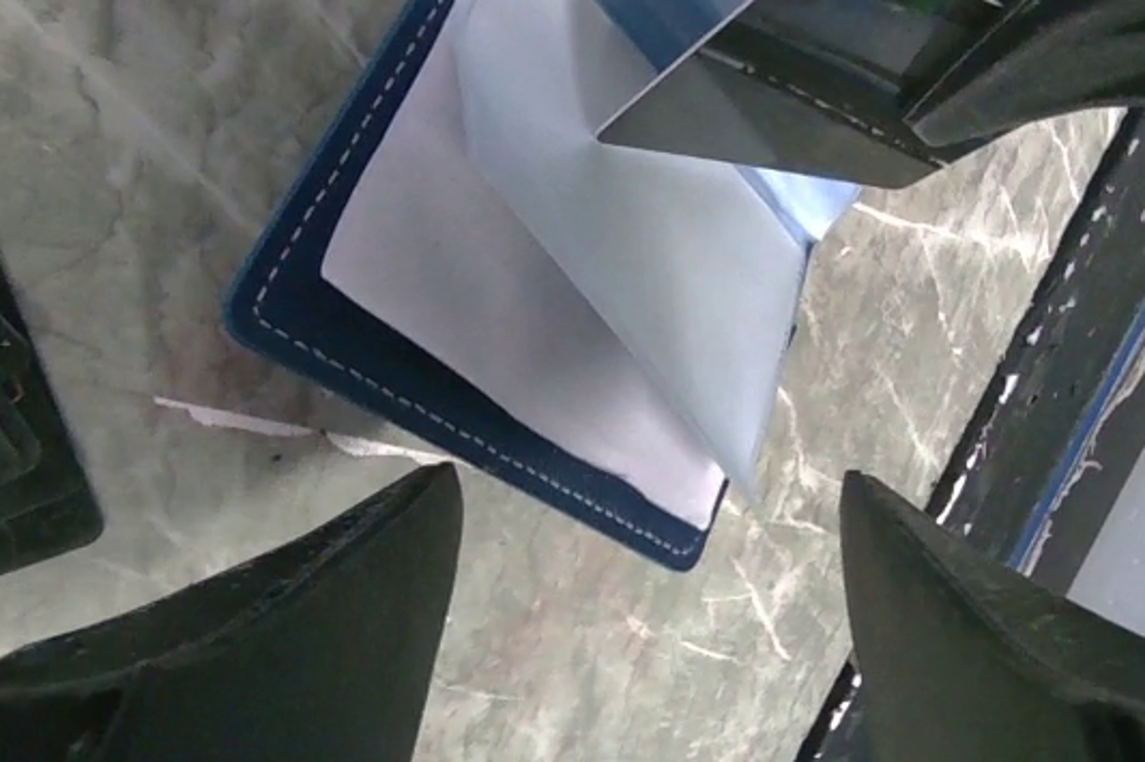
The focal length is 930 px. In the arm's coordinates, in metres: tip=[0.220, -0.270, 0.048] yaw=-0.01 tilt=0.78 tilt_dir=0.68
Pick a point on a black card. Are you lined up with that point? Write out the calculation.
Black card: pixel (791, 86)
Spot straight below the gripper: (525, 402)
Gap right in the picture ≈ 0.036 m
Gap up in the picture ≈ 0.059 m
Picture right, in the arm's axes = (cos(yaw), sin(yaw)) = (cos(-0.01), sin(-0.01)) = (1.000, -0.010)
Picture up, in the arm's axes = (-sin(yaw), cos(yaw)) = (0.010, 1.000)
Move = gap right × picture right + gap up × picture up = 0.036 × (1.000, -0.010) + 0.059 × (0.010, 1.000) = (0.037, 0.059) m
New position = tip + move = (0.220, -0.270) + (0.037, 0.059) = (0.257, -0.211) m
Distance to move = √(0.037² + 0.059²) = 0.070 m
Lined up (within 0.02 m)? 0.070 ≥ 0.02, so no
